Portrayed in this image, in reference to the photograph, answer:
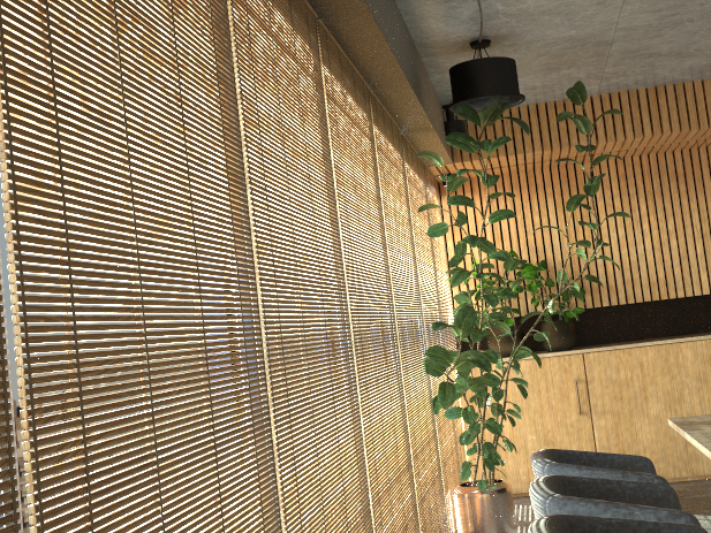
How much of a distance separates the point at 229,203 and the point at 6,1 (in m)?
1.20

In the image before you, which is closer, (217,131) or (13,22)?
(13,22)

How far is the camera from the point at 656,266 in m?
9.87

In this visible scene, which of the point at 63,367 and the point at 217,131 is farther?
the point at 217,131

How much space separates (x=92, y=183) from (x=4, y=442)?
23.4 inches

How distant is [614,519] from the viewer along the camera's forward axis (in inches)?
142

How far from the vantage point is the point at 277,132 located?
353 cm

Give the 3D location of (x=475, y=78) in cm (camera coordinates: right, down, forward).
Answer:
(78, -122, 659)

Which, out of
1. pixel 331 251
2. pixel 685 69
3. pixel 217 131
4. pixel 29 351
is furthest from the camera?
pixel 685 69

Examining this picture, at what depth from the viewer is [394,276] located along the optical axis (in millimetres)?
6151

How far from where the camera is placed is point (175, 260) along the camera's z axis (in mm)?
2372

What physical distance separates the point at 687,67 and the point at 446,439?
11.8ft

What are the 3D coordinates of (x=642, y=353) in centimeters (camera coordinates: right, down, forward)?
(261, 80, 923)

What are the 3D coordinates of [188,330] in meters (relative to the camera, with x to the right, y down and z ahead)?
(-0.39, 0.15, 2.40)

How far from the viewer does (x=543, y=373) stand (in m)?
9.38

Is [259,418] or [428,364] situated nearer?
[259,418]

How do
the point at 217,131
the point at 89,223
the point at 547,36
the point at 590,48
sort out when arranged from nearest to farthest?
the point at 89,223
the point at 217,131
the point at 547,36
the point at 590,48

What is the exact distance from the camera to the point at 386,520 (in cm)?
476

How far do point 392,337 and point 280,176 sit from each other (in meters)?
2.32

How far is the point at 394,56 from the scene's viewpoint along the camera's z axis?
17.6 feet

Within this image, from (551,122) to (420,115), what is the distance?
2.43 meters

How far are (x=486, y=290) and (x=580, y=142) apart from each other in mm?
1620

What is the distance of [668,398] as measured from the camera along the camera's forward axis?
30.1 ft
